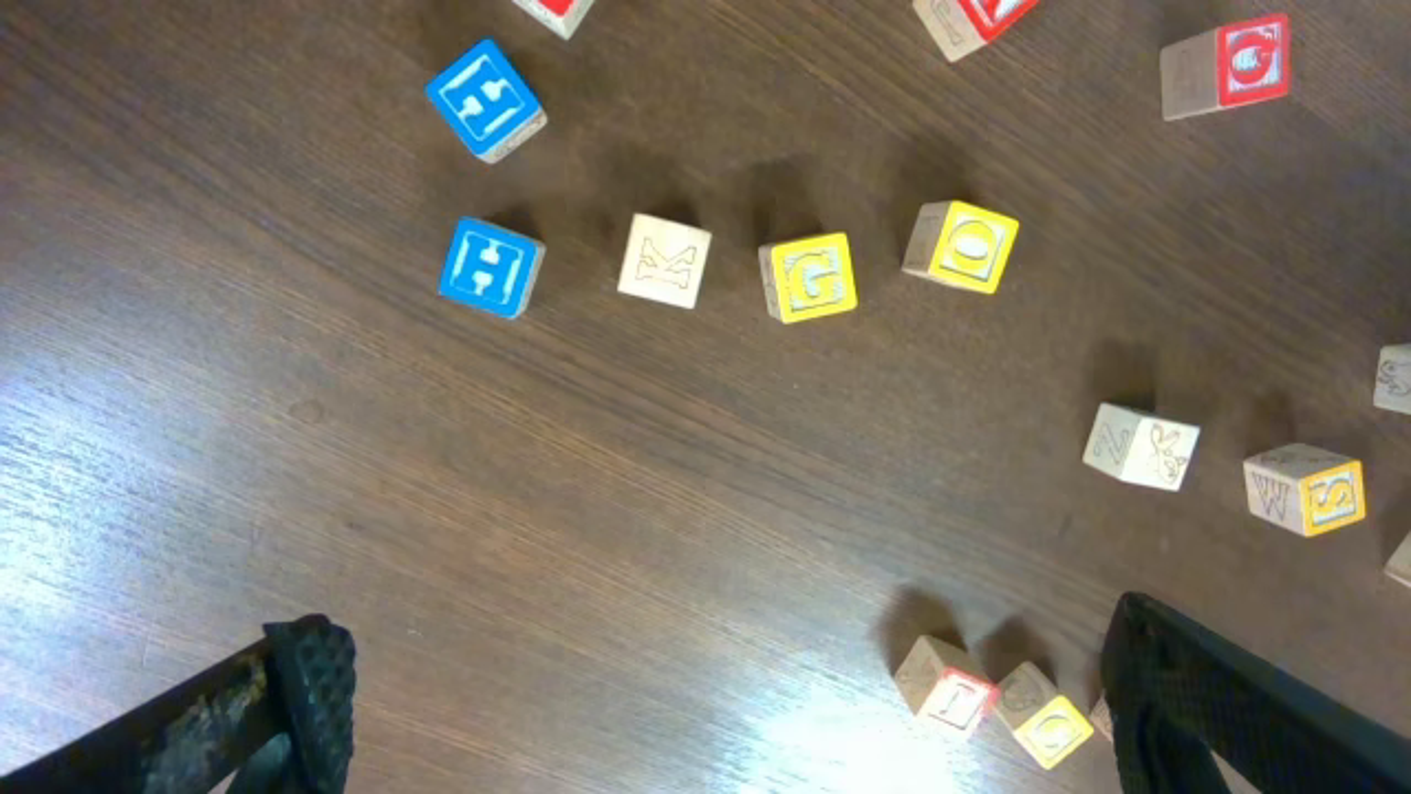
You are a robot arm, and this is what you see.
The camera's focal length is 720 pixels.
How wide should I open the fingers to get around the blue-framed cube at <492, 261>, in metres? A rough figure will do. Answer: Approximately 0.03 m.
